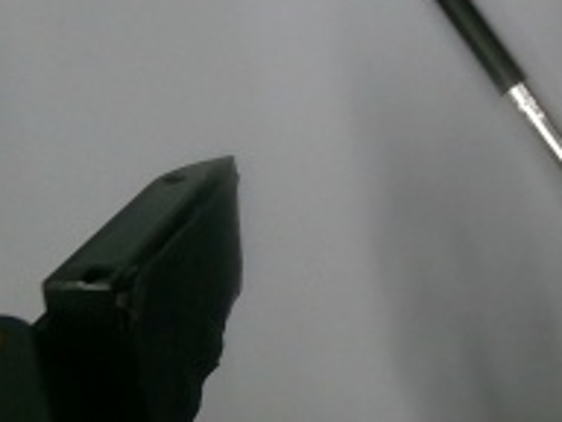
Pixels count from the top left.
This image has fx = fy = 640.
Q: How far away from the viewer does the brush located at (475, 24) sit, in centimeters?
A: 14.9cm
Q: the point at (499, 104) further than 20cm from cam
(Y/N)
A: N
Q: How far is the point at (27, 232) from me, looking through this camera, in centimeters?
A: 18.1cm
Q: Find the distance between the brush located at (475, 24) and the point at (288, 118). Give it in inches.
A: 2.1in
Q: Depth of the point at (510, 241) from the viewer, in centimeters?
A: 14.9cm
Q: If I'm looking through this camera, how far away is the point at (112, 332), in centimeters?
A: 7.2cm
